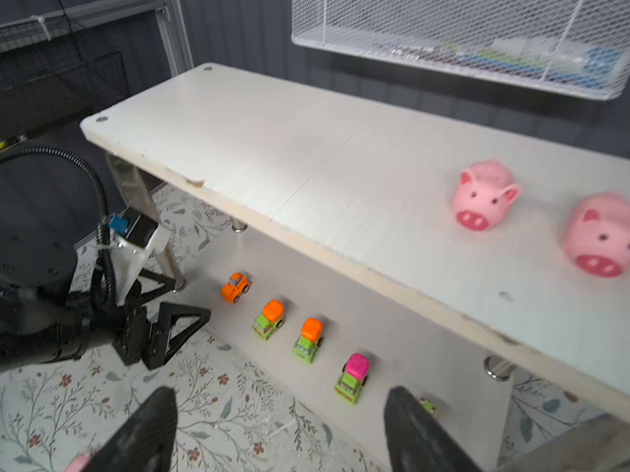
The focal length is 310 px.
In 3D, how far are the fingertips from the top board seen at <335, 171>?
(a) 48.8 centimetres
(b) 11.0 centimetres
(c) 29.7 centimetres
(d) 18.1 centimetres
(d) 18.1 centimetres
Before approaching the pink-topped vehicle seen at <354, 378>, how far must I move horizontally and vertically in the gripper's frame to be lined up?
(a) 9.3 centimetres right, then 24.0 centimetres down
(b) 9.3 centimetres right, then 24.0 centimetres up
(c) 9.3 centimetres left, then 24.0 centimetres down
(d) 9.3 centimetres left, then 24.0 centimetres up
(a) 9.3 centimetres right, then 24.0 centimetres down
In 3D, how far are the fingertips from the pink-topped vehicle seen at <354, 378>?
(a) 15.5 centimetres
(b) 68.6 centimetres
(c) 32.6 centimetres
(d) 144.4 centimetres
(c) 32.6 centimetres
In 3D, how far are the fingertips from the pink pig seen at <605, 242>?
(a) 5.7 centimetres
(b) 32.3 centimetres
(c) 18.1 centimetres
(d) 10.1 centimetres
(c) 18.1 centimetres
